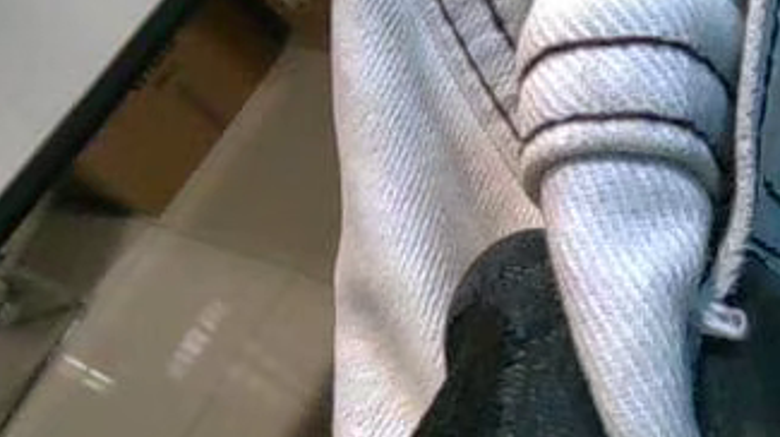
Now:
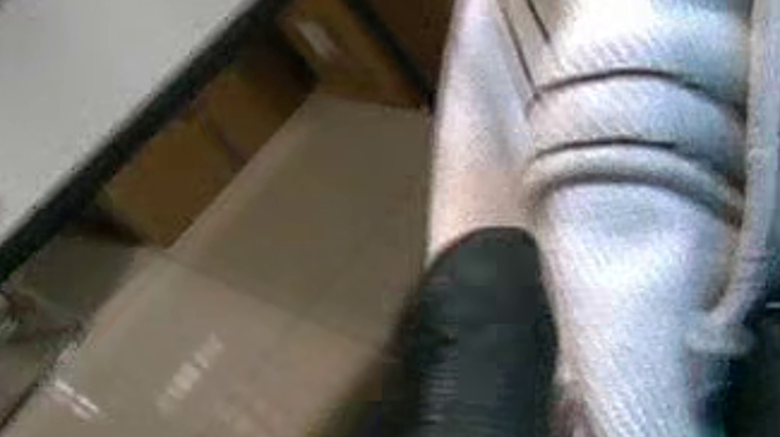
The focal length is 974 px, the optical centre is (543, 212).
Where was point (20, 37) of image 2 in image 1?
out of view
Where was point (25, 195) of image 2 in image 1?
out of view
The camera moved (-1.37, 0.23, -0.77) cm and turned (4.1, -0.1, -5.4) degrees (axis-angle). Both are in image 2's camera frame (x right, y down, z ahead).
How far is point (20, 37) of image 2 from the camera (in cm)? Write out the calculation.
Same point in image 1: out of view, so can't triangulate
Depth by eye ≈ 95.4 cm
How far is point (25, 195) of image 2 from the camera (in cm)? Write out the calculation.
Same point in image 1: out of view, so can't triangulate
Depth by eye ≈ 64.7 cm
